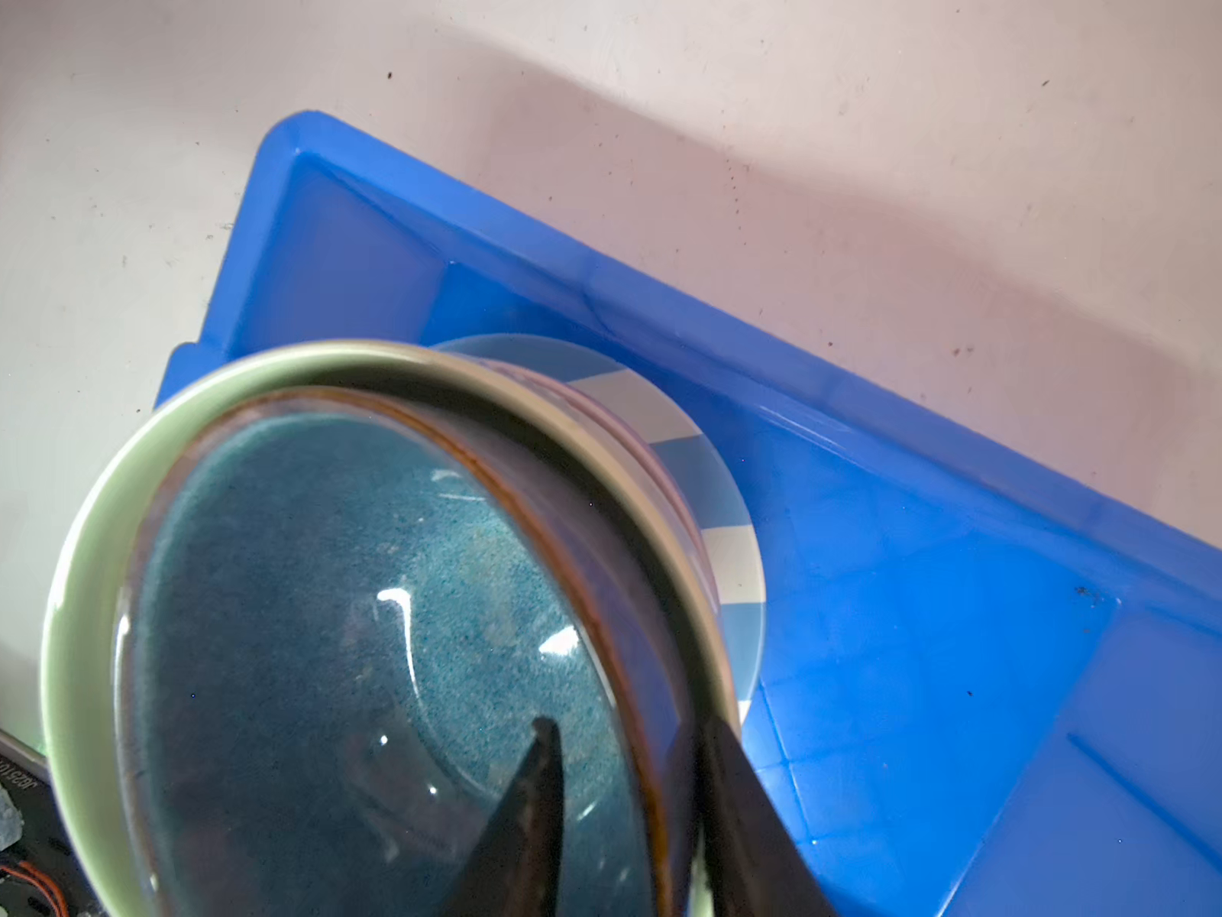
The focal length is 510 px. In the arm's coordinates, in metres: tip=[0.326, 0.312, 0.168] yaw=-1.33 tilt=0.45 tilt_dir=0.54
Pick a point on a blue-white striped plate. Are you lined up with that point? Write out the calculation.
Blue-white striped plate: at (741, 603)
Going straight down, the gripper lands at: (671, 556)
Error right in the picture ≈ 0.029 m
Error up in the picture ≈ -0.007 m
Picture right, in the arm's axes = (cos(yaw), sin(yaw)) = (cos(-1.33), sin(-1.33)) = (0.238, -0.971)
Picture up, in the arm's axes = (-sin(yaw), cos(yaw)) = (0.971, 0.238)
Move = error right * picture right + error up * picture up = 0.029 * (0.238, -0.971) + (-0.007) * (0.971, 0.238) = (0.000, -0.030) m
New position = tip + move = (0.326, 0.312) + (0.000, -0.030) = (0.326, 0.282) m
Length of the move = sqrt(0.000^2 + (-0.030)^2) = 0.030 m
Lined up (within 0.02 m)? 0.030 >= 0.02, so no
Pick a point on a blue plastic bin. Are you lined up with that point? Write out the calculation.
Blue plastic bin: at (1061, 717)
Going straight down, the gripper lands at: (671, 556)
Error right in the picture ≈ 0.168 m
Error up in the picture ≈ -0.060 m
Picture right, in the arm's axes = (cos(yaw), sin(yaw)) = (cos(-1.33), sin(-1.33)) = (0.238, -0.971)
Picture up, in the arm's axes = (-sin(yaw), cos(yaw)) = (0.971, 0.238)
Move = error right * picture right + error up * picture up = 0.168 * (0.238, -0.971) + (-0.060) * (0.971, 0.238) = (-0.018, -0.177) m
New position = tip + move = (0.326, 0.312) + (-0.018, -0.177) = (0.308, 0.135) m
Length of the move = sqrt((-0.018)^2 + (-0.177)^2) = 0.178 m
Lined up (within 0.02 m)? 0.178 >= 0.02, so no
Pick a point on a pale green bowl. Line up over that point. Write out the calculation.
Pale green bowl: at (89, 600)
Going straight down, the gripper lands at: (671, 556)
Error right in the picture ≈ -0.121 m
Error up in the picture ≈ 0.020 m (as if seen from straight overhead; perspective puts the point's pixel below the landing spot)
Picture right, in the arm's axes = (cos(yaw), sin(yaw)) = (cos(-1.33), sin(-1.33)) = (0.238, -0.971)
Picture up, in the arm's axes = (-sin(yaw), cos(yaw)) = (0.971, 0.238)
Move = error right * picture right + error up * picture up = -0.121 * (0.238, -0.971) + 0.020 * (0.971, 0.238) = (-0.009, 0.122) m
New position = tip + move = (0.326, 0.312) + (-0.009, 0.122) = (0.317, 0.434) m
Length of the move = sqrt((-0.009)^2 + 0.122^2) = 0.122 m
Already lined up (within 0.02 m)? 0.122 >= 0.02, so no
